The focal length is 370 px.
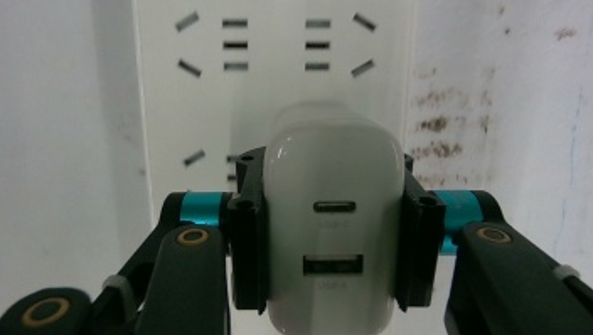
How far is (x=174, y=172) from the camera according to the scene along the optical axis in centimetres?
11.8

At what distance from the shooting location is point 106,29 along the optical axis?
0.432ft

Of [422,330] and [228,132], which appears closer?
[228,132]

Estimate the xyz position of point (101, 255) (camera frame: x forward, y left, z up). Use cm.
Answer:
(15.4, 8.3, -3.7)

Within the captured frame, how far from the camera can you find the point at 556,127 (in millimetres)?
155

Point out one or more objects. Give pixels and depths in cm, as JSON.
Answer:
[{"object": "white USB charger", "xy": [334, 295], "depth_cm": 8.6}]

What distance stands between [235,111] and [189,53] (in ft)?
0.074

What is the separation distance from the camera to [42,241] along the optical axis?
0.150m

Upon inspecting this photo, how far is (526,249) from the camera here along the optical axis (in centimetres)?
6.8

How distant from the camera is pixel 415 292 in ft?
0.276

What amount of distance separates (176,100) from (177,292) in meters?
0.072

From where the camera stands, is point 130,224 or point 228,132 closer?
point 228,132

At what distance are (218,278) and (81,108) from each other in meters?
0.114

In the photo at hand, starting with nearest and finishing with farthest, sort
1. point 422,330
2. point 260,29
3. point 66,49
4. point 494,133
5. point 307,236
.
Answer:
point 307,236 < point 260,29 < point 66,49 < point 494,133 < point 422,330

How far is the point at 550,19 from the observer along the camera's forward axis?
144 millimetres

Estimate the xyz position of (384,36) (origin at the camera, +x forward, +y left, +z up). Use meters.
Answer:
(0.113, -0.027, 0.041)

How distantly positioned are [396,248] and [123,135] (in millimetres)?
112

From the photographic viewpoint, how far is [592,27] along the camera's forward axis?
146 millimetres
